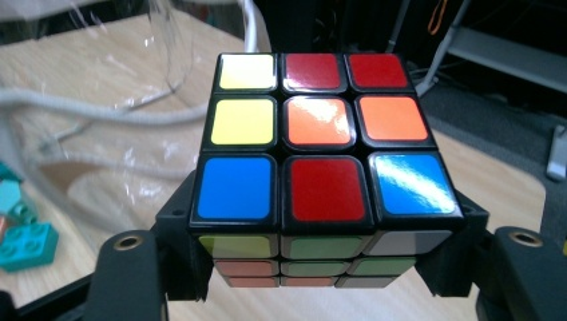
**Say how far the surface at <108, 256> is from the surface at <431, 186>. Roughly is fine.**
Approximately 70 mm.

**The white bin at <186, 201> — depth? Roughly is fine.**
The camera can't see the white bin from here.

**At which pixel can you see a scrambled colour cube, and how far away, in millimeters?**
<320, 166>, 68 mm

